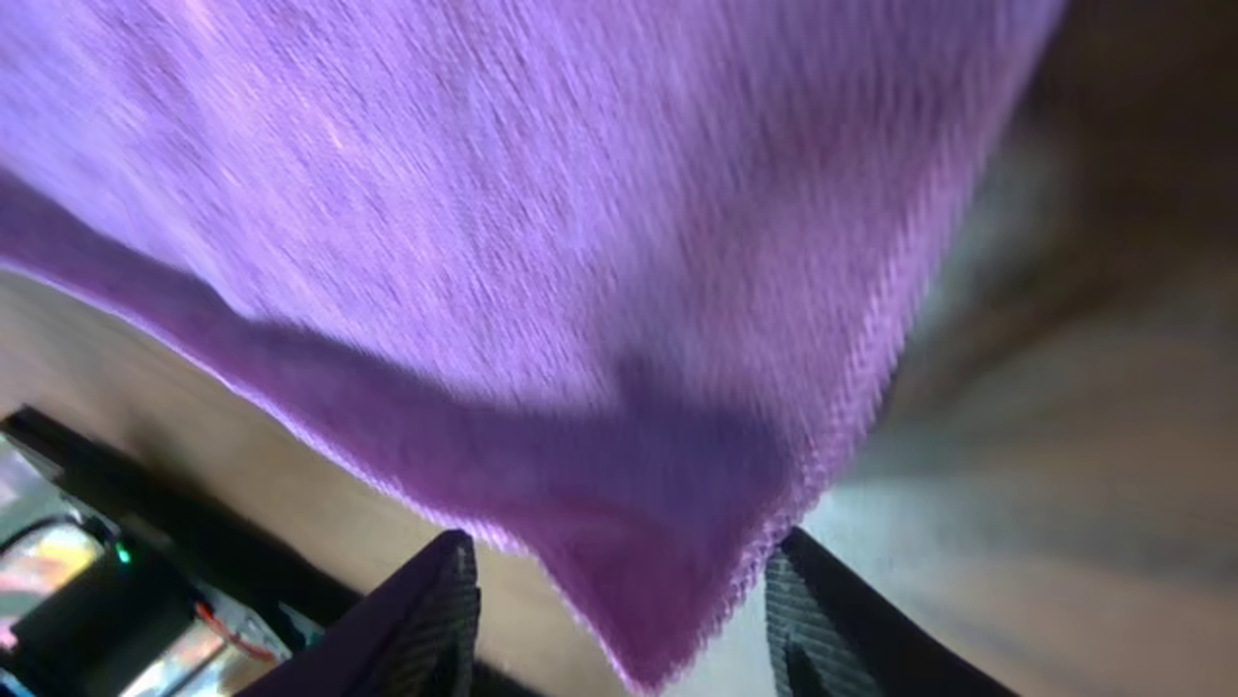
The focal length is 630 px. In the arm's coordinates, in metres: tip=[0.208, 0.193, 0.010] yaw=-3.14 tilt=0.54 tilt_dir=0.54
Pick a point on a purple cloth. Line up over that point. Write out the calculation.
Purple cloth: at (530, 233)
Going straight down, the gripper lands at: (650, 508)
Offset right in the image ~ -0.026 m
Offset up in the image ~ 0.040 m
Image right, in the arm's axes = (cos(yaw), sin(yaw)) = (cos(-3.14), sin(-3.14)) = (-1.000, -0.002)
Image up, in the arm's axes = (-sin(yaw), cos(yaw)) = (0.002, -1.000)
Move = offset right * image right + offset up * image up = -0.026 * (-1.000, -0.002) + 0.040 * (0.002, -1.000) = (0.026, -0.040) m
Target = tip + move = (0.208, 0.193) + (0.026, -0.040) = (0.234, 0.153) m
Length of the move = sqrt(0.026**2 + (-0.040)**2) = 0.048 m
Lined up already (within 0.02 m)? 0.048 >= 0.02, so no
